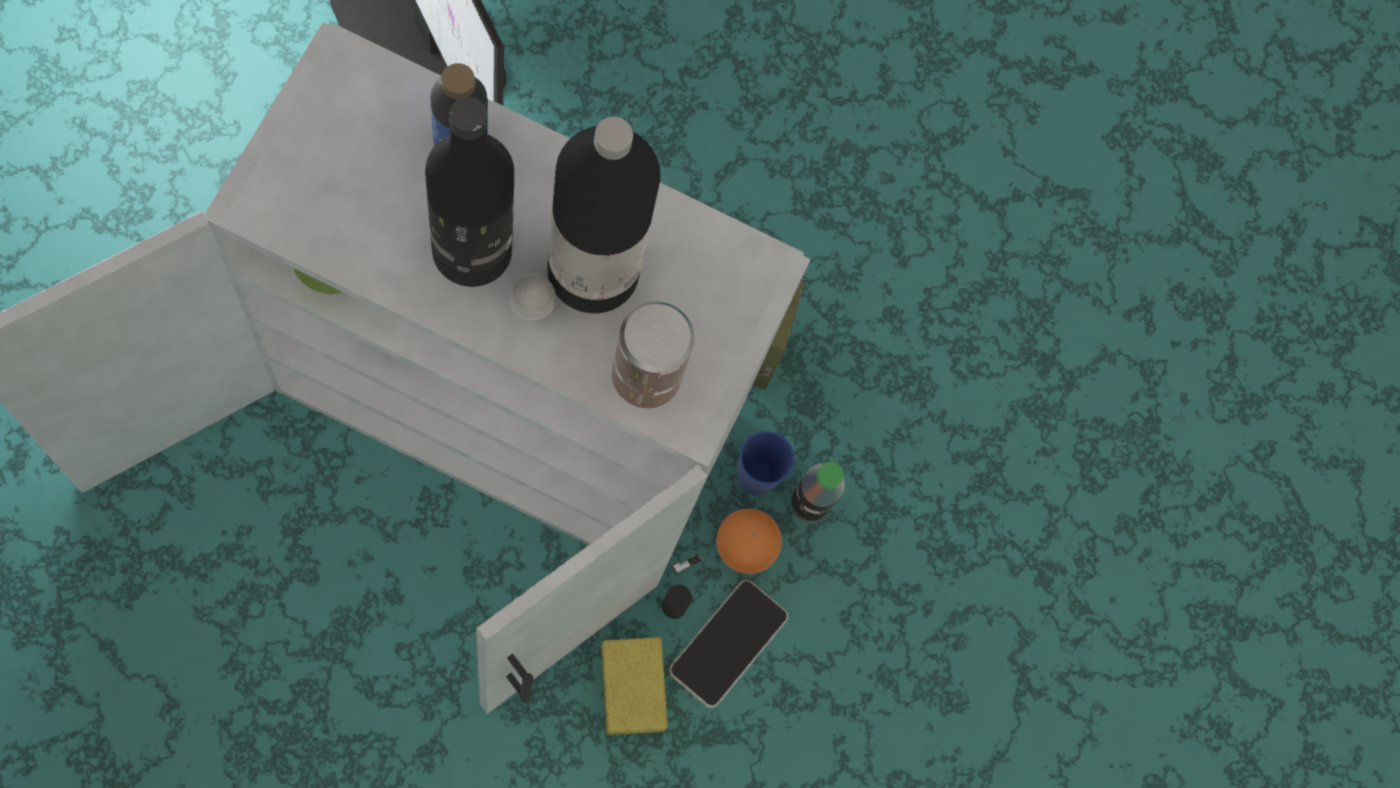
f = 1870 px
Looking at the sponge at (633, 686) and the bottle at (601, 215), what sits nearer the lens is the bottle.
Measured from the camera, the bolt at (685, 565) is 7 feet away.
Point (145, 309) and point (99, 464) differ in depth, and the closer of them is point (145, 309).
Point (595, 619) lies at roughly 7 feet from the camera.
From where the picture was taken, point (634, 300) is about 6 feet away.
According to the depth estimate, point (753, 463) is 8 feet from the camera.
